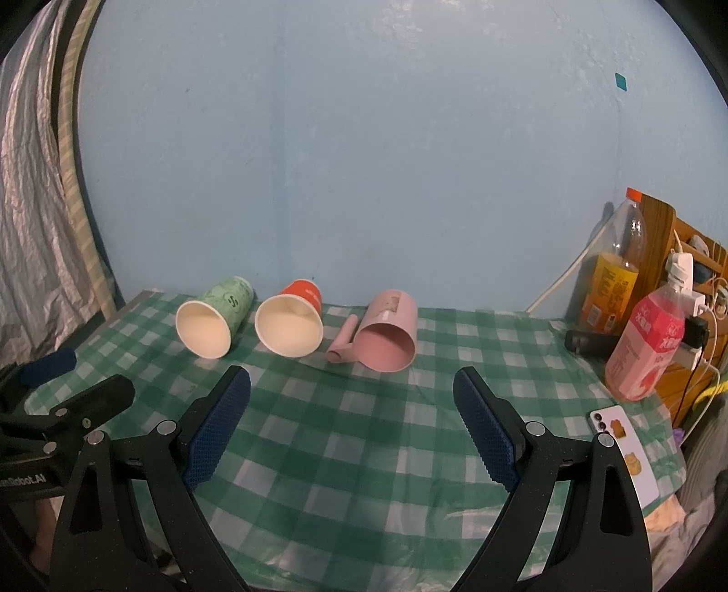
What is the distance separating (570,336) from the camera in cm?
33.9

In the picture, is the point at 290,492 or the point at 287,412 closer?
the point at 290,492

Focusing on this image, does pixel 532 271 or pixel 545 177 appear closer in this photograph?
pixel 545 177

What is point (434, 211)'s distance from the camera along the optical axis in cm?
38.1

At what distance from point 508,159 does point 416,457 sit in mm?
395

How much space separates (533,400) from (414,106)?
0.408 metres

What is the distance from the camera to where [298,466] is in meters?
0.221

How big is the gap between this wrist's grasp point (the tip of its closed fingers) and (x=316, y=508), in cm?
15.6

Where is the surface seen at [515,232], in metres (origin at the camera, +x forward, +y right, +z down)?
(0.374, 0.249, -0.097)

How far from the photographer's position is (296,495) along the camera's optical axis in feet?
0.640

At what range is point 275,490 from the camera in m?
0.197

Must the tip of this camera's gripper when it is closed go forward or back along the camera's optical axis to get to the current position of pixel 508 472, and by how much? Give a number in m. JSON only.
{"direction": "back", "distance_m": 0.070}

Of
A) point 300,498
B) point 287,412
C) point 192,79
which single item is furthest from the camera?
point 192,79

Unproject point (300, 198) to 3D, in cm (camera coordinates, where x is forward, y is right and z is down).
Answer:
(39.6, -7.9, -14.4)

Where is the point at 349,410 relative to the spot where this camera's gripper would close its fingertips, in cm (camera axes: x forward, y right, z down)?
(15.6, -0.6, 8.6)

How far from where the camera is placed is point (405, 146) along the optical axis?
34.1 cm

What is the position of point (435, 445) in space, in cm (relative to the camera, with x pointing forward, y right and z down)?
(24.1, 8.1, 14.8)

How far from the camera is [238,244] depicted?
44.3 cm

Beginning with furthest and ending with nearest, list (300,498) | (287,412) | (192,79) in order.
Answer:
(192,79) → (287,412) → (300,498)

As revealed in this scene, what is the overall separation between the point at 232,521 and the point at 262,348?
0.238 metres

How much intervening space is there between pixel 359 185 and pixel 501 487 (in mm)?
404

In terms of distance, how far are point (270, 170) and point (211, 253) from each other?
188mm

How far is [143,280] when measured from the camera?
1.678 ft

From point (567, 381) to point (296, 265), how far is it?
17.73 inches

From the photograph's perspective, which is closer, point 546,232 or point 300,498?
point 300,498

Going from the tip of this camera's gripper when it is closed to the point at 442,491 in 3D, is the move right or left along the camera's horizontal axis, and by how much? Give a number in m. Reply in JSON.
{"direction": "right", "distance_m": 0.077}

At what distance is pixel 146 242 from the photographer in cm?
46.3
